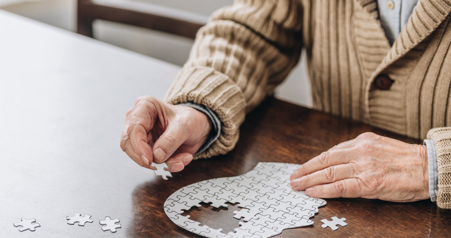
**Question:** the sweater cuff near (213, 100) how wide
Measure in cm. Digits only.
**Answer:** 12.4

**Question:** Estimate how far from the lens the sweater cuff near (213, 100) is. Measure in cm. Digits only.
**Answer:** 82.6

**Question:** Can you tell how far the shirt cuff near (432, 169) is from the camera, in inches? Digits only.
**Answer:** 28.2

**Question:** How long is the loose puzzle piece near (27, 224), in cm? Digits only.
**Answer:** 2.9

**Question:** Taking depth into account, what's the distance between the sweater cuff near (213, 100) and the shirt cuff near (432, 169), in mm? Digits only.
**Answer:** 291

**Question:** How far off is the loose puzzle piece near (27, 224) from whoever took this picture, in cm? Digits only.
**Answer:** 67.1

